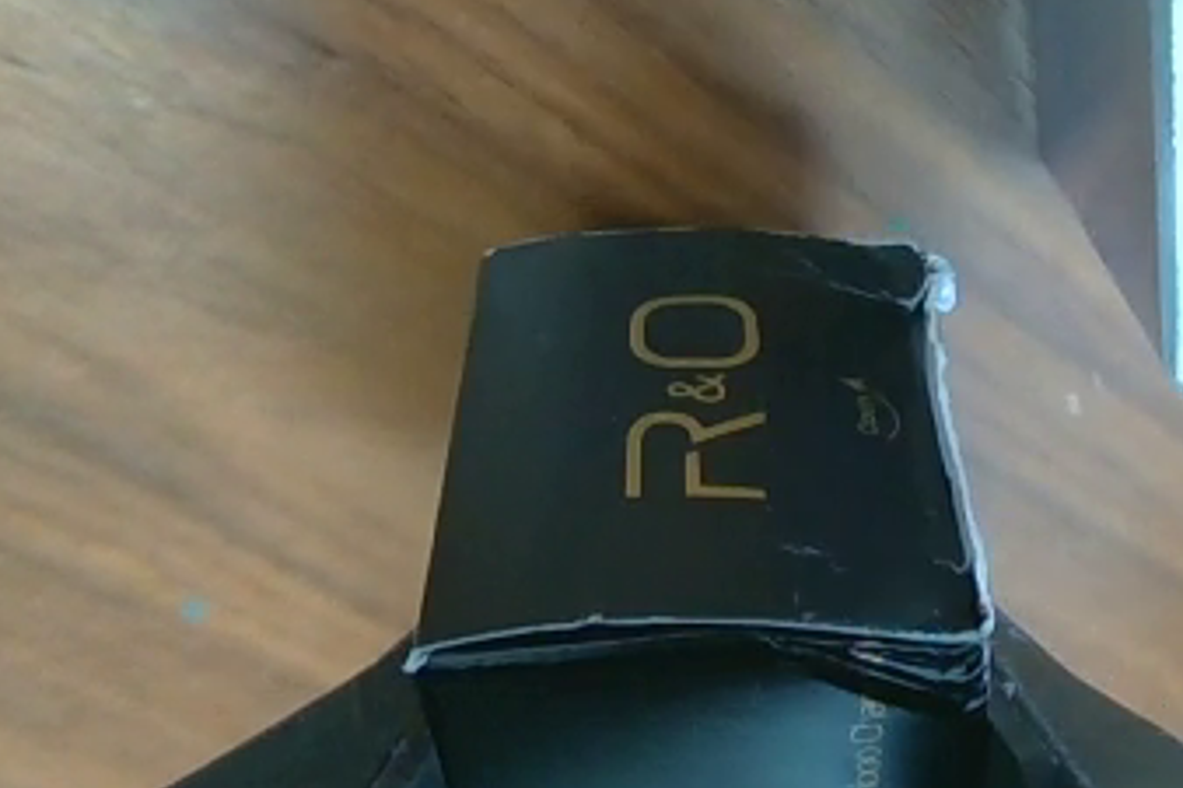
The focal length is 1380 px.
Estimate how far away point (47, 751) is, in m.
0.188
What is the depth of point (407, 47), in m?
0.128
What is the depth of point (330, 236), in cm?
14.1
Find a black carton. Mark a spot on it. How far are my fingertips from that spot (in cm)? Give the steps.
Where the fingertips would meet: at (728, 587), depth ≈ 14.9 cm
Black carton: at (701, 646), depth ≈ 9.5 cm
Forward = object depth - fingertip depth = 9.5 - 14.9 = -5.4 cm
Right of the fingertips ≈ -0.1 cm
Down from the fingertips ≈ -0.2 cm
Straight-line distance = √(forward² + right² + down²) = √((-5.4)² + (-0.1)² + (-0.2)²) = 5.4 cm
